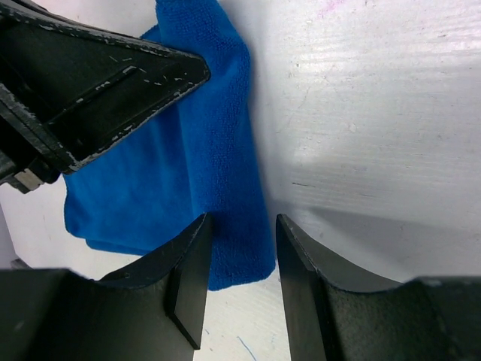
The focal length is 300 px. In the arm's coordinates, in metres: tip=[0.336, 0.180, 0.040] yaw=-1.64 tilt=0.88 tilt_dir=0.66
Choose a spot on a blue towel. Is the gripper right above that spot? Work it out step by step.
Blue towel: at (188, 165)
Going straight down, the gripper lands at: (258, 213)
Gap right in the image: about -0.038 m
Gap up in the image: about 0.023 m
Image right, in the arm's axes = (cos(yaw), sin(yaw)) = (cos(-1.64), sin(-1.64)) = (-0.069, -0.998)
Image up, in the arm's axes = (-sin(yaw), cos(yaw)) = (0.998, -0.069)
Move = gap right * image right + gap up * image up = -0.038 * (-0.069, -0.998) + 0.023 * (0.998, -0.069) = (0.026, 0.036) m
Goal = tip + move = (0.336, 0.180) + (0.026, 0.036) = (0.362, 0.216) m
Distance to move = sqrt(0.026^2 + 0.036^2) = 0.044 m
Lined up (within 0.02 m)? 0.044 >= 0.02, so no
